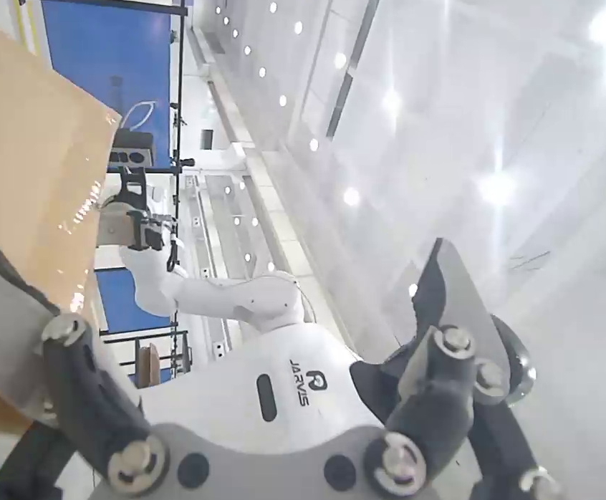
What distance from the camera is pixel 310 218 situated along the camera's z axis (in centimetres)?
640.1

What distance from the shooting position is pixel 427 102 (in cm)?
462.2

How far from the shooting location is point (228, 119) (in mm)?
7192

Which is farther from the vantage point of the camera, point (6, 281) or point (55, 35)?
point (55, 35)

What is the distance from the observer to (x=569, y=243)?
3.46m

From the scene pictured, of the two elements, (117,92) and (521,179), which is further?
(521,179)

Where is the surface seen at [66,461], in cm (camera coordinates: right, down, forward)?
(-5.7, 5.2, 7.8)

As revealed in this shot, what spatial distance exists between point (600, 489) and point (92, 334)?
15.001ft

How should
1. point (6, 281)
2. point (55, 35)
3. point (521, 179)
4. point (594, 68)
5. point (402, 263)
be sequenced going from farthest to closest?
point (402, 263) → point (521, 179) → point (594, 68) → point (55, 35) → point (6, 281)

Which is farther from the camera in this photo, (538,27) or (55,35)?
(538,27)

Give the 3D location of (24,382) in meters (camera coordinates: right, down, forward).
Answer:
(-0.068, 0.033, 0.077)

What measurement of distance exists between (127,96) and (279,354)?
302.4 centimetres

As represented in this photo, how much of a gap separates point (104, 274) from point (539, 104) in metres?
5.06

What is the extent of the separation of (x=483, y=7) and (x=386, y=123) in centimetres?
179.2

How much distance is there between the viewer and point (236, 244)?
657.9 cm

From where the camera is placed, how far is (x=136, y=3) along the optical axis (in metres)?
2.24

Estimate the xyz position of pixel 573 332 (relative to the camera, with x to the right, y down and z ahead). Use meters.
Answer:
(2.550, 0.779, 3.401)

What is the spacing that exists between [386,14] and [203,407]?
5.92 meters

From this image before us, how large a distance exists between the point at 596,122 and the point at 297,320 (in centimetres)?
400.2

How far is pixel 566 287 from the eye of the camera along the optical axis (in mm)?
3473

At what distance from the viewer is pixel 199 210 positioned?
664.6 centimetres

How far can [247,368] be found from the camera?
0.55 m

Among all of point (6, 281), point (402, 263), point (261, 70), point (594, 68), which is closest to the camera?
point (6, 281)
